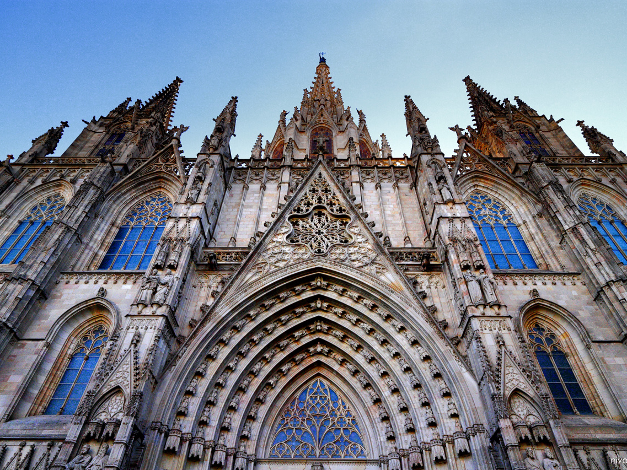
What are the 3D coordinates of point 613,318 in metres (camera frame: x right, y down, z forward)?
(8.95, 2.48, 12.41)

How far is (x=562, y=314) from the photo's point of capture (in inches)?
509

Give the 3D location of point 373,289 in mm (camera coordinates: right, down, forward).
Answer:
(1855, 1683, 12872)

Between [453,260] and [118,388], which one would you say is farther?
[453,260]

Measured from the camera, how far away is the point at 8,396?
11136 millimetres

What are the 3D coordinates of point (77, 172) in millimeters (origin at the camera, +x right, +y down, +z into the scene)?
(-10800, -2853, 19191)

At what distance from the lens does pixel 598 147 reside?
21302mm

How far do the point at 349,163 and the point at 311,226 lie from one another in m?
5.09

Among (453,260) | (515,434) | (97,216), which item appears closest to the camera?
(515,434)

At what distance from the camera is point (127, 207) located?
17877 mm

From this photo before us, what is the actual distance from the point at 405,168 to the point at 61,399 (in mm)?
15373

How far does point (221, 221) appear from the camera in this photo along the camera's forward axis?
16.6 metres

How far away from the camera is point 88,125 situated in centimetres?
2439

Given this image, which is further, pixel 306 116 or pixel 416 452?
pixel 306 116

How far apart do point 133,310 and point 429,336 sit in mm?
8019

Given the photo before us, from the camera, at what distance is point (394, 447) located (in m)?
11.0

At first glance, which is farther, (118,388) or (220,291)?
(220,291)

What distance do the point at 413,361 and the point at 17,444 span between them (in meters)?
10.2

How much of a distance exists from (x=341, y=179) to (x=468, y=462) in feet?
39.6

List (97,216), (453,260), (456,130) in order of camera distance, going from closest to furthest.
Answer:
1. (453,260)
2. (97,216)
3. (456,130)

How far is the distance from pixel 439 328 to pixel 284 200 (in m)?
8.30

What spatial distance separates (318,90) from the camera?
119ft

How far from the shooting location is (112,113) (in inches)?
1032
